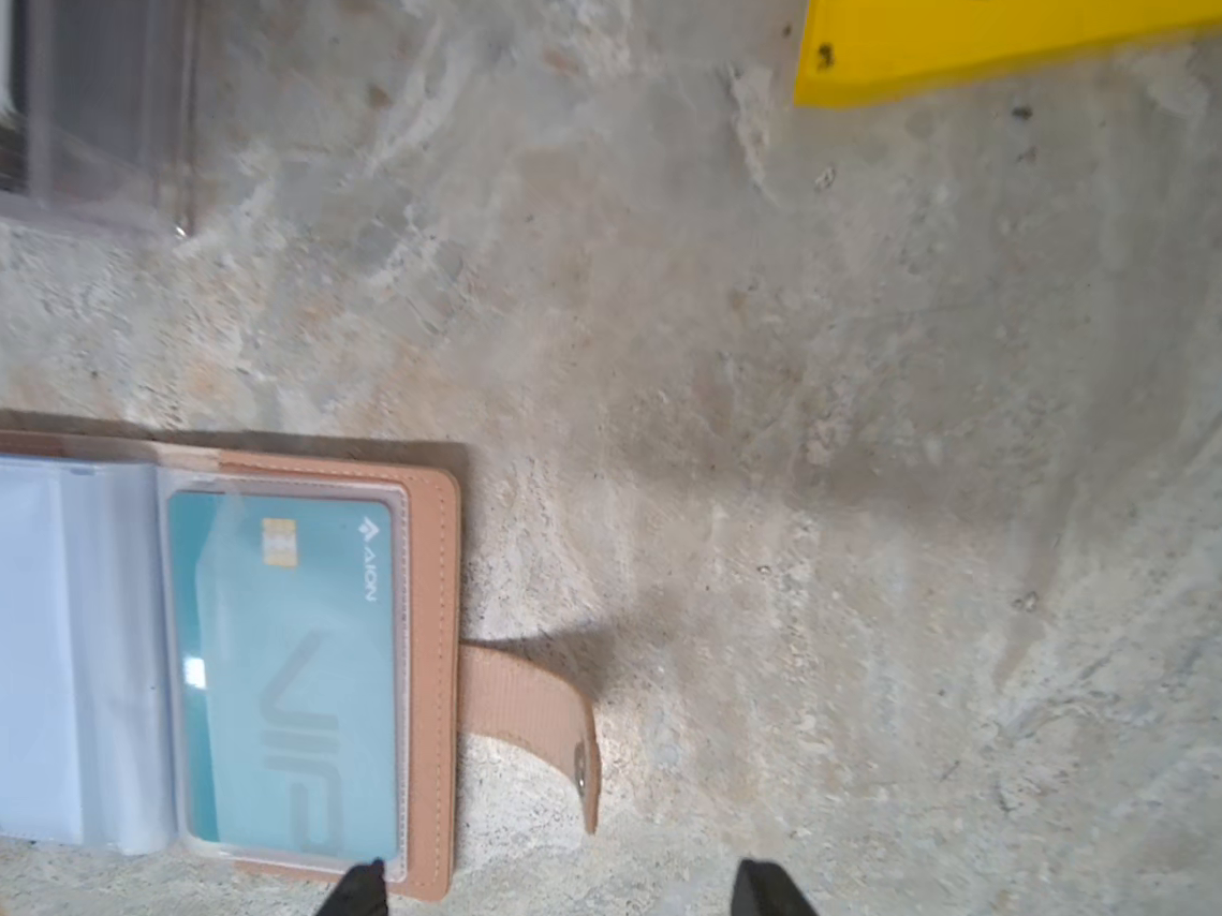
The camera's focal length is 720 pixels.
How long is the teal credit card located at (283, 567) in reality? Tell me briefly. About 9 cm.
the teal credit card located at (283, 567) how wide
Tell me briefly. Roughly 6 cm.
